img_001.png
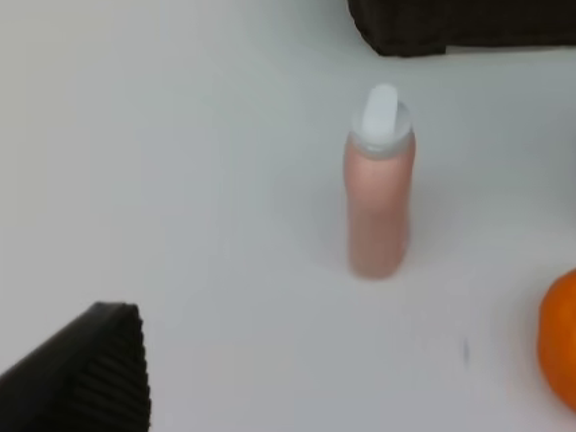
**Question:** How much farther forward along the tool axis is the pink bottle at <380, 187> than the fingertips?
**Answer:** It's 21.5 cm.

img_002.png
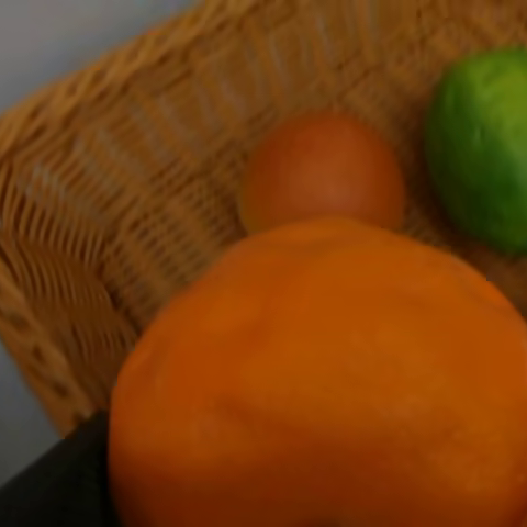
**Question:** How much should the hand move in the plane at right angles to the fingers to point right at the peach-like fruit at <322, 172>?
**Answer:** Slide 0.0 cm to the left and 1.6 cm up.

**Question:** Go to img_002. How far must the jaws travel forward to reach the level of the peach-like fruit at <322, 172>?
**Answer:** About 12.6 cm along the axis.

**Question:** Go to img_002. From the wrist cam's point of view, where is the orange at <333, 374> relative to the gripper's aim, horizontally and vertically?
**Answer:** That's 0.1 cm to the left and 2.9 cm up.

